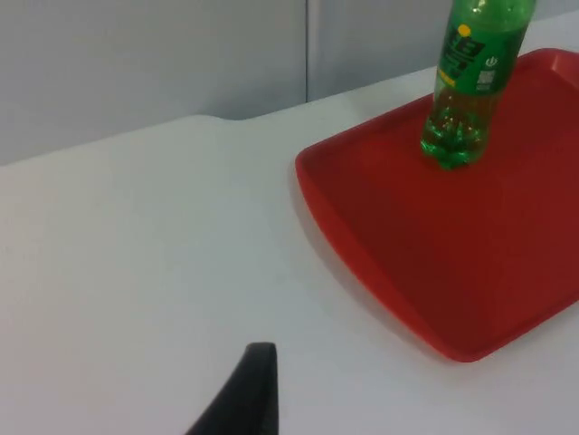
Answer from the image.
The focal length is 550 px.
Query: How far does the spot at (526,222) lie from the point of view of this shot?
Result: 50.1 centimetres
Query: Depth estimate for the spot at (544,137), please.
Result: 56.7 centimetres
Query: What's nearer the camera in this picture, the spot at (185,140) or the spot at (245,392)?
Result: the spot at (245,392)
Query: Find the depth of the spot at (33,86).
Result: 51.0 centimetres
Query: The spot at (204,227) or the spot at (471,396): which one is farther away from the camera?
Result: the spot at (204,227)
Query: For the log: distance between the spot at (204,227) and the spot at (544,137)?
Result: 35.2 centimetres
